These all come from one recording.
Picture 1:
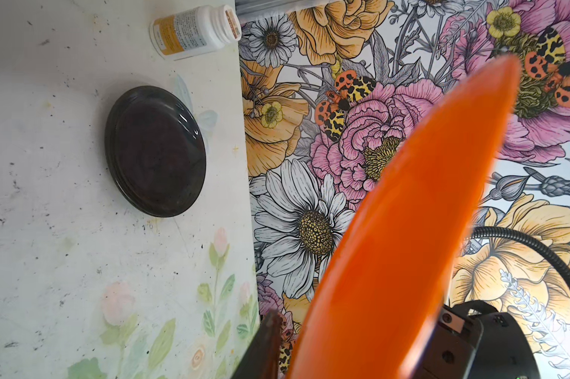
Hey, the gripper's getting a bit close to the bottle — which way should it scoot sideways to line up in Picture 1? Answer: left
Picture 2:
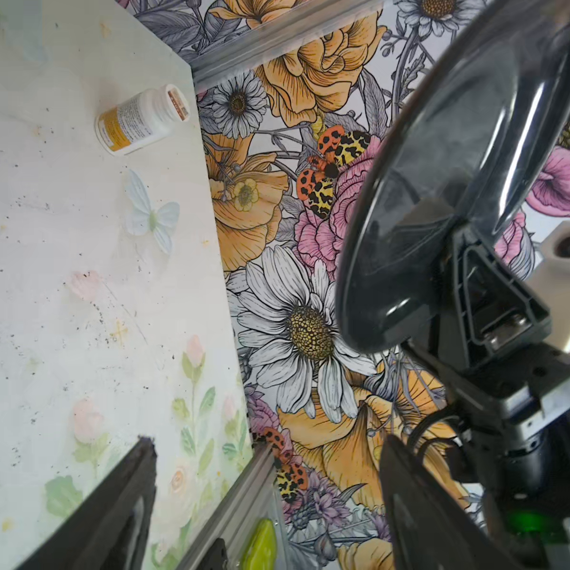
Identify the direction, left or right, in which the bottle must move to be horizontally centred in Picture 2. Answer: right
